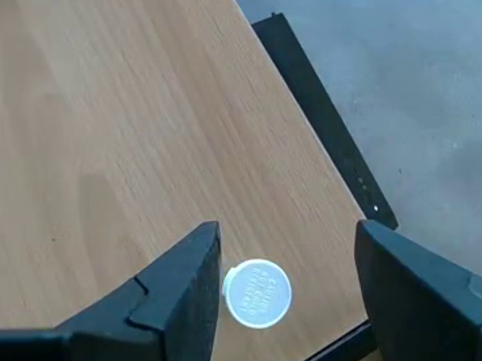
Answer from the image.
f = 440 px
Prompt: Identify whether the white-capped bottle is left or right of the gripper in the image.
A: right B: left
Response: B

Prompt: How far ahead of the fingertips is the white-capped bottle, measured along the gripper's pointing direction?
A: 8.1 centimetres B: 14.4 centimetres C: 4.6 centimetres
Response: C

